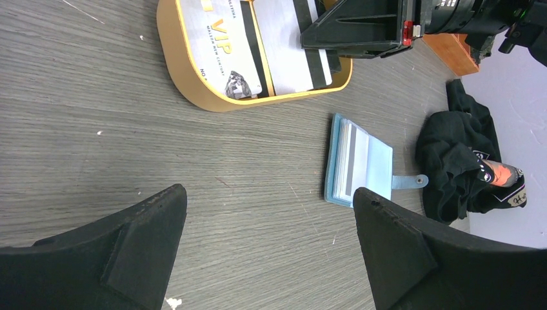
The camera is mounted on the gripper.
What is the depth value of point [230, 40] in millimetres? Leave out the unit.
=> 222
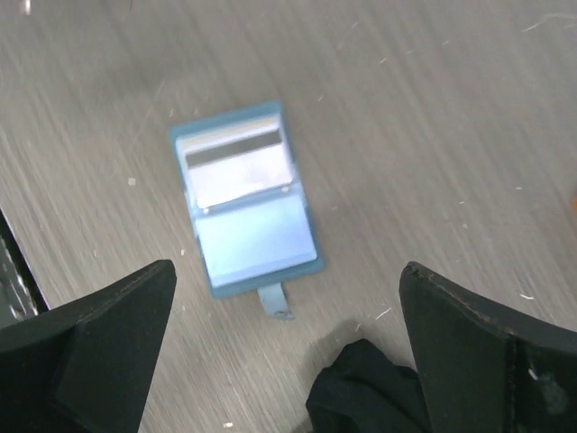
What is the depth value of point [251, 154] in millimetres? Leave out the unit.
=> 344
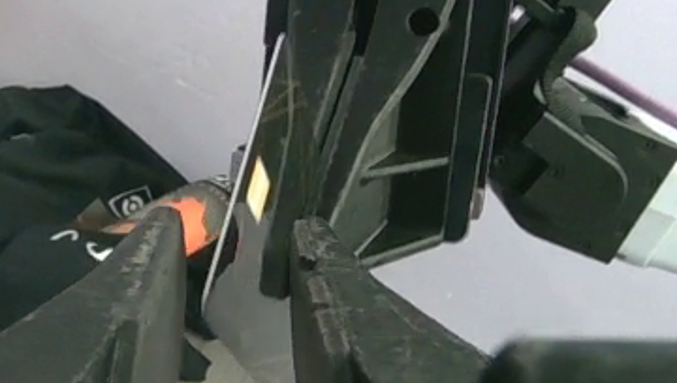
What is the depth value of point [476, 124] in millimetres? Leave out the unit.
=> 238
